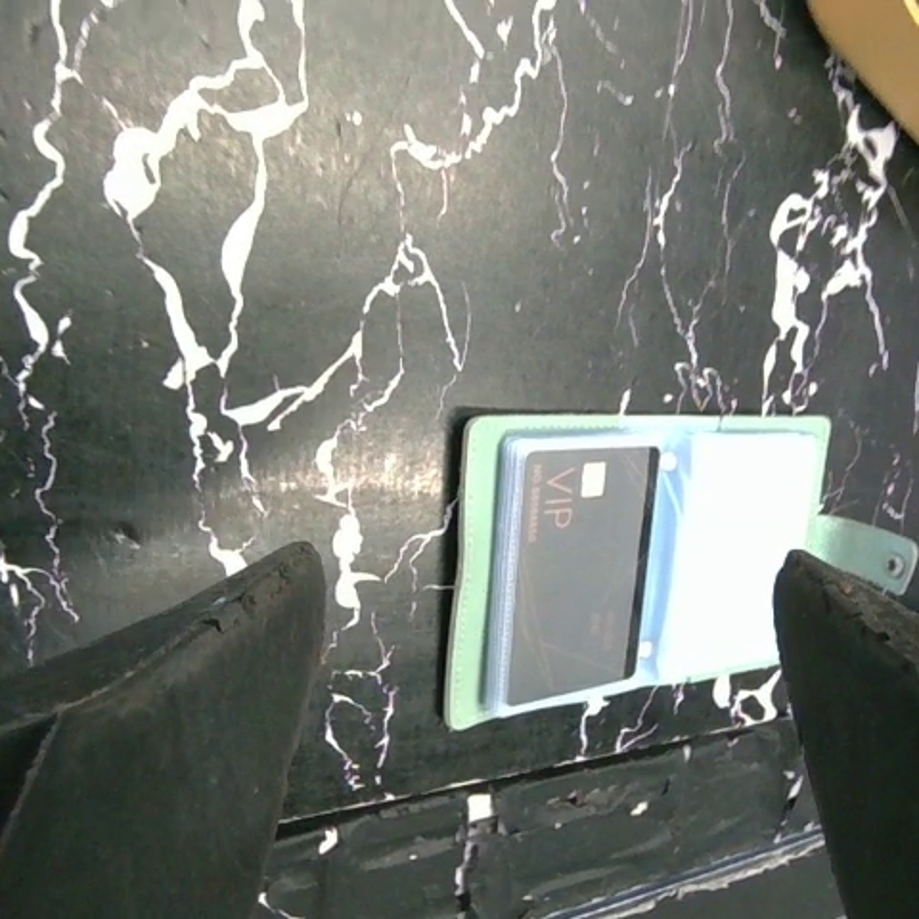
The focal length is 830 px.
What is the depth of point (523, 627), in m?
0.269
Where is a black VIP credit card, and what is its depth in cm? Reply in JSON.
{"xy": [588, 487], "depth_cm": 27.0}
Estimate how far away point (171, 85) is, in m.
0.197
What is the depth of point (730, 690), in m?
0.344
